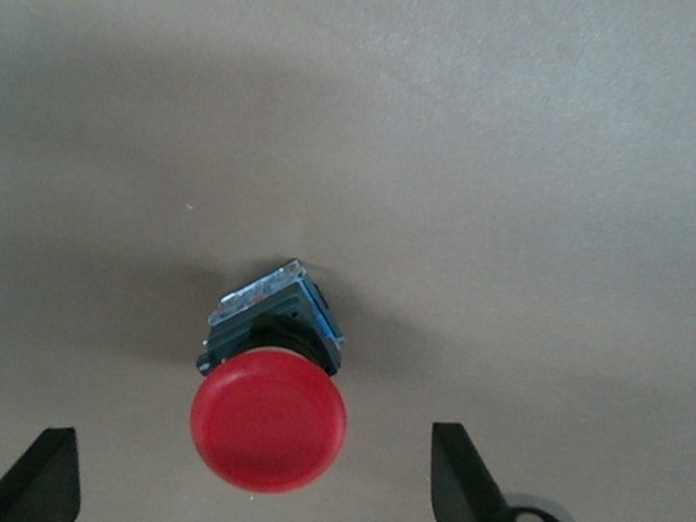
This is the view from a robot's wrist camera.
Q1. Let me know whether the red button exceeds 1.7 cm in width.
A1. Yes

